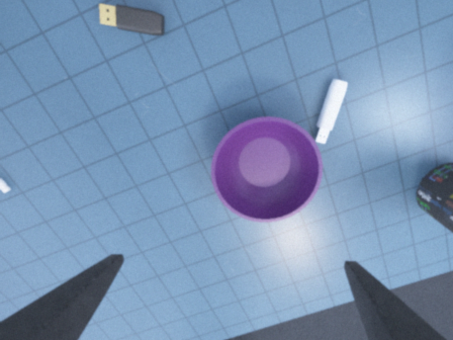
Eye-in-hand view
Q: fingers to the plug how far
A: 6.1 inches.
Q: fingers to the bowl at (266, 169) how far
A: 5.4 inches.
Q: fingers to the USB stick how far
A: 7.2 inches.
Q: fingers to the surface at (416, 118) how far
A: 8.2 inches.
Q: fingers to the surface at (267, 9) how far
A: 7.2 inches.
Q: fingers to the surface at (406, 96) how far
A: 8.0 inches.
